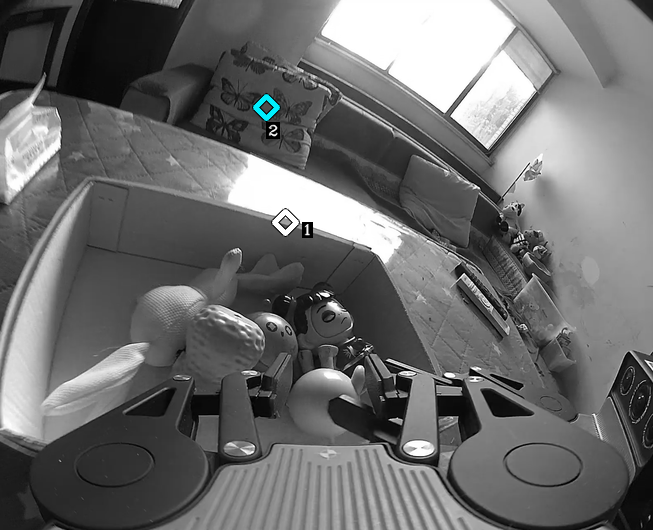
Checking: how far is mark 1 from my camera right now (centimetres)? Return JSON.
{"estimate_cm": 26.5}
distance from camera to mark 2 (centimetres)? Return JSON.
{"estimate_cm": 134.0}
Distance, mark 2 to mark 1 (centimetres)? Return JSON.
{"estimate_cm": 132.7}
